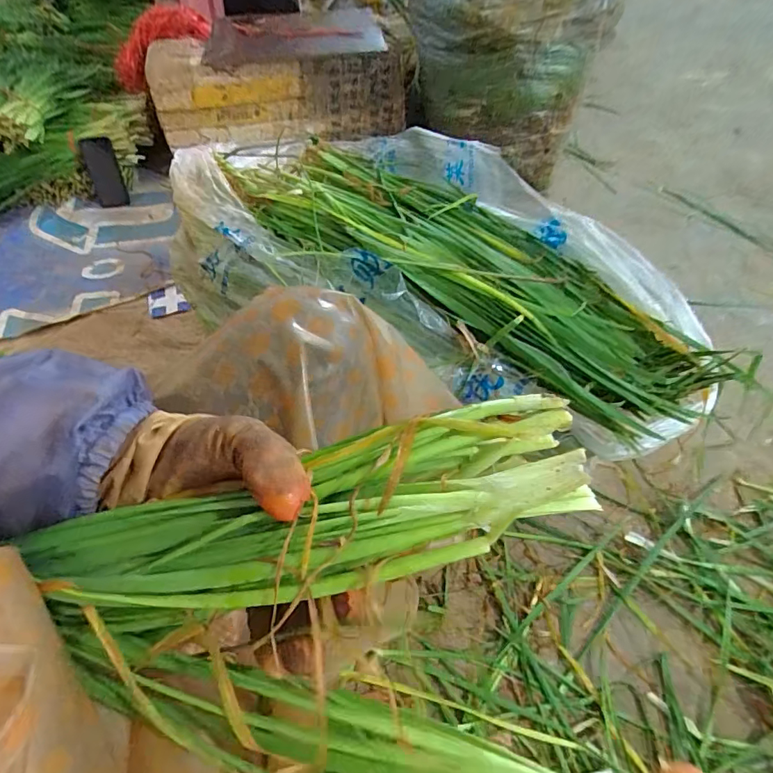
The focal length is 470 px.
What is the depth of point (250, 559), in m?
0.186
